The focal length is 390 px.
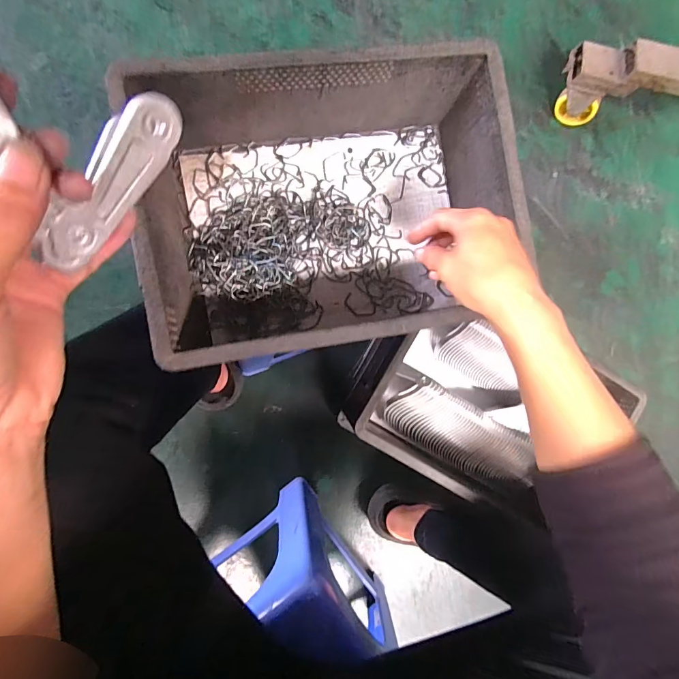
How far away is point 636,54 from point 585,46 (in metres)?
0.079

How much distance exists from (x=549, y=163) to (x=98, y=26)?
85.6 centimetres

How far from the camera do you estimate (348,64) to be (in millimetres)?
338

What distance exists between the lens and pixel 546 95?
0.770m

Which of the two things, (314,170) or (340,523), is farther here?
(340,523)

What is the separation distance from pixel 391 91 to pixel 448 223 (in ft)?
0.555

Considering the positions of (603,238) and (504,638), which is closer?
(504,638)

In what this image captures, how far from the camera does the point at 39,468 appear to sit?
16.6 cm

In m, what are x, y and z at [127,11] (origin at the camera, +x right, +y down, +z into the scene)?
(-0.361, -0.559, 0.665)

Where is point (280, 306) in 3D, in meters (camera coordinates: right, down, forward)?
(-0.064, -0.036, 0.422)

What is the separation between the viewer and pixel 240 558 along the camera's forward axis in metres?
0.662

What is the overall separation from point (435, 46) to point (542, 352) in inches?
11.30

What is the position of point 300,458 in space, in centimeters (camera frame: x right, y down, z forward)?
(-7.0, 21.3, 69.7)

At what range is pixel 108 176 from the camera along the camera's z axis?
162 mm

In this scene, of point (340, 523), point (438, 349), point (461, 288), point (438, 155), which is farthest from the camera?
point (340, 523)

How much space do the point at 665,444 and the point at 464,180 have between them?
78.1 centimetres

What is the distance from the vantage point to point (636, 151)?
2.668 feet

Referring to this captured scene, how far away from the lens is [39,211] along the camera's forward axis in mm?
141

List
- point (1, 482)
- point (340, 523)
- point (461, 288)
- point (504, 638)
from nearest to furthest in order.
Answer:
point (1, 482)
point (461, 288)
point (504, 638)
point (340, 523)

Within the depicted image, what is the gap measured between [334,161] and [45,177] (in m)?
0.351

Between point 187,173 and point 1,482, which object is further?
point 187,173

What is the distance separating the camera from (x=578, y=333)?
0.785 metres

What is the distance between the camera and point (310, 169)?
1.441 feet
